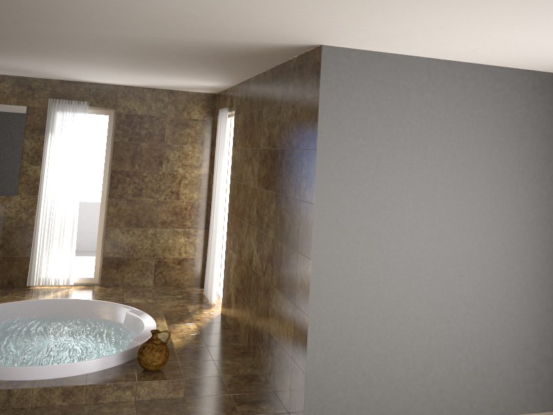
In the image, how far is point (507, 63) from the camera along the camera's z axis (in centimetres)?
392

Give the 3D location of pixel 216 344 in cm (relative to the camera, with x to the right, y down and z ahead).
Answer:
(-55, 120, 538)

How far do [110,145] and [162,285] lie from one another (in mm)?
1885

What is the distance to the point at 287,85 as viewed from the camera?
14.2 ft

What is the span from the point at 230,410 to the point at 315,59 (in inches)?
96.7

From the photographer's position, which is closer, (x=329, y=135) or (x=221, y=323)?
(x=329, y=135)

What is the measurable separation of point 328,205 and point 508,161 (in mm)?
1472

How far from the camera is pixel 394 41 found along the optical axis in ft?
11.1

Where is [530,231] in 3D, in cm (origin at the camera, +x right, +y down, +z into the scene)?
(189, 17, 426)

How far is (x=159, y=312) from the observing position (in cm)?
580

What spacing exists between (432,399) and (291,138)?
2031 mm

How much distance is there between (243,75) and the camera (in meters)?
5.39

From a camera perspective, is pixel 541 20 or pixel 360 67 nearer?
pixel 541 20

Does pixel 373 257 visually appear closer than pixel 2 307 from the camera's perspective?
Yes

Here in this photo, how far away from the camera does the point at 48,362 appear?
4.49m

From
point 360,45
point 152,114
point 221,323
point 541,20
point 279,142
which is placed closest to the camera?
point 541,20

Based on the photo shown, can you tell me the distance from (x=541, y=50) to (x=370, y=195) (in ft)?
4.75

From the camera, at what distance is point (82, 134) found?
268 inches

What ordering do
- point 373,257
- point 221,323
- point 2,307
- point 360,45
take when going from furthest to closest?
point 221,323, point 2,307, point 373,257, point 360,45

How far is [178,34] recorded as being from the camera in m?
3.55

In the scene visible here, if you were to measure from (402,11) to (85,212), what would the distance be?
25.7 ft

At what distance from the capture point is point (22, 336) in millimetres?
5002

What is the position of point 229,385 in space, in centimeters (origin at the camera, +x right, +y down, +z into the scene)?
(-35, 130, 452)
